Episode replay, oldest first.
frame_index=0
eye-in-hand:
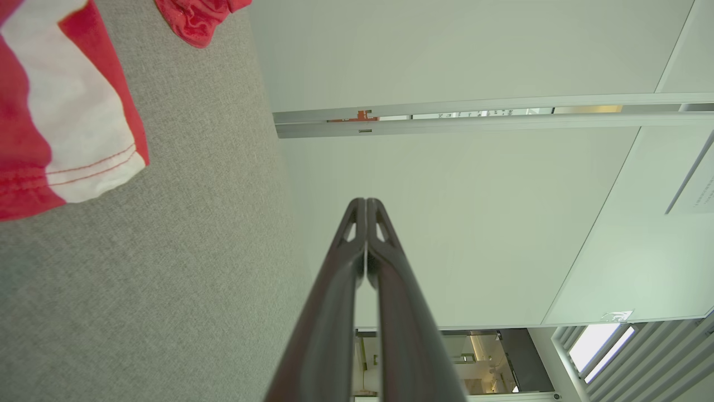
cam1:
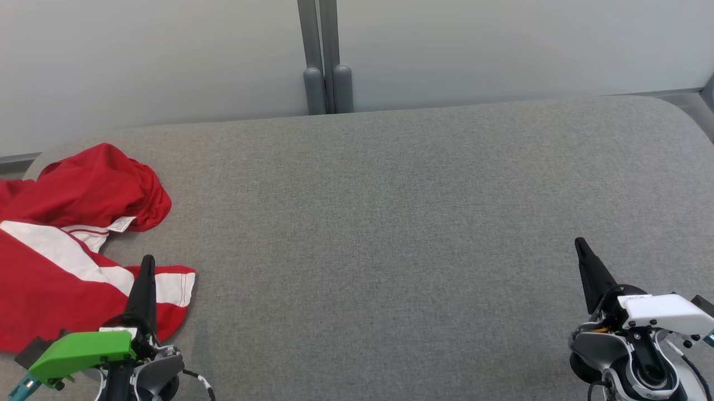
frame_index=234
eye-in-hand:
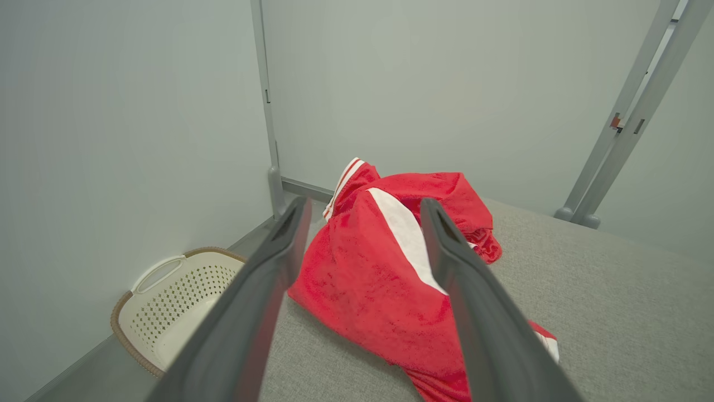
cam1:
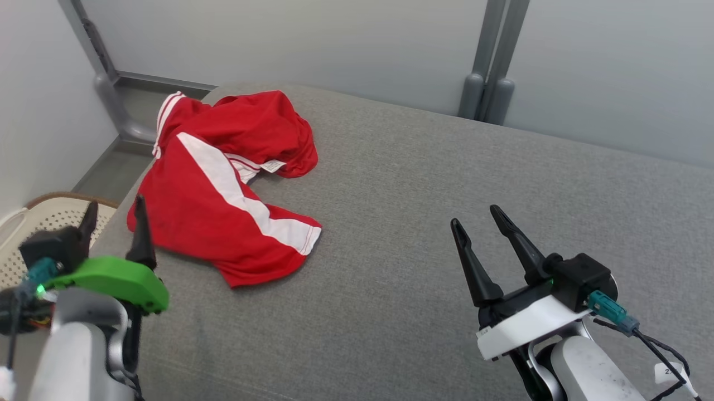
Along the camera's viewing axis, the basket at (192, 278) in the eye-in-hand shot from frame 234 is 631 millimeters out.
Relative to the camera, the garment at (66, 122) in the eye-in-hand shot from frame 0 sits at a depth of 120 millimeters.
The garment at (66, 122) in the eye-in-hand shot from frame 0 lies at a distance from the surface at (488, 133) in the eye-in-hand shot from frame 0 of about 785 millimeters.
